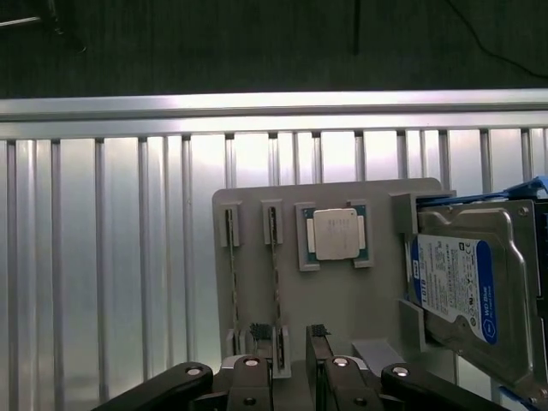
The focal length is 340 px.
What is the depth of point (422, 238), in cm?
26.2
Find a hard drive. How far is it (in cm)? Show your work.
Position in the image: (478, 253)
Edge pixels: (477, 203), (477, 366)
Apparent size = 366 - 203 = 163 px
Physical size ≈ 9.9 cm
Distance from the camera = focal length · physical size / apparent size = 340 · 9.9 / 163 = 20.7 cm
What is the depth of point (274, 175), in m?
0.312
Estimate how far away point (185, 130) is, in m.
0.312
